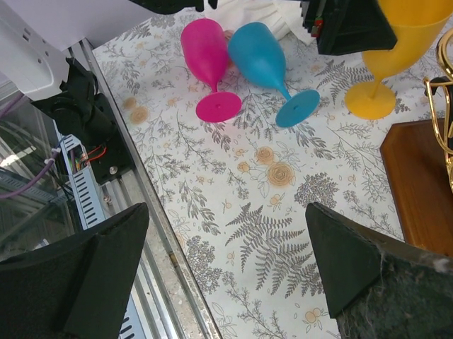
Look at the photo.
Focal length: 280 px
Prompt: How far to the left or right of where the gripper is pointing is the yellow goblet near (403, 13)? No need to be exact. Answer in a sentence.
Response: Lining my fingers up with the yellow goblet near (403, 13) takes a sideways move of 8 inches right.

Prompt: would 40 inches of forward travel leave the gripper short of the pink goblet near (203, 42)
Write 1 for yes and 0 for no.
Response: 0

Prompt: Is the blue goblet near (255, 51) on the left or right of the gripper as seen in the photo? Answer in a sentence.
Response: To bring the tool in line with the blue goblet near (255, 51), nudge it right.

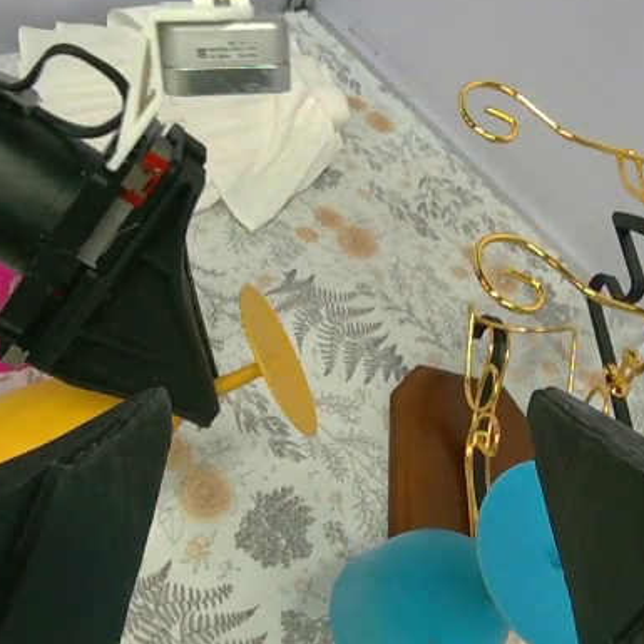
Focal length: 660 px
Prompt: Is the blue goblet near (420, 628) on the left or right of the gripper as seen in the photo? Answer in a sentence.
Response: To bring the tool in line with the blue goblet near (420, 628), nudge it right.

